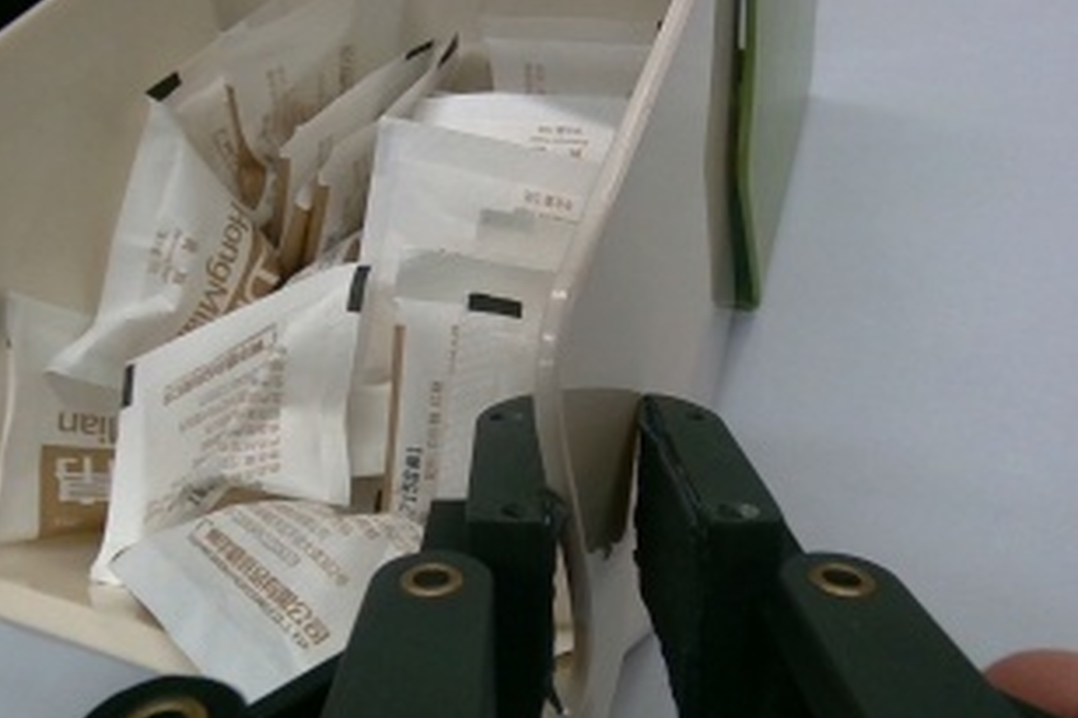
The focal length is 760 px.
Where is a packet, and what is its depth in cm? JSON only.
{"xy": [250, 579], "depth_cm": 11.3}
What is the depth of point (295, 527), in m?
0.119
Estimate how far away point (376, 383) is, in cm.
13.1
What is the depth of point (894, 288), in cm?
20.9
